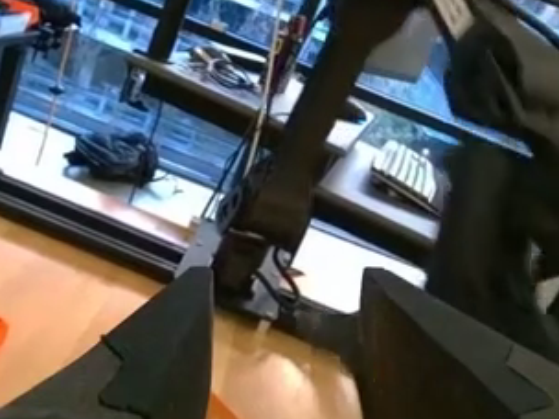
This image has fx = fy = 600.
- The point at <140, 256> is how far from the camera? Roughly is fine.
- 701 millimetres
- At what distance from the camera does the point at <429, 98> appear? Roughly is fine.
- 3319 millimetres
- Is distance camera to the point at <91, 149> smaller than 2300 millimetres?
- no
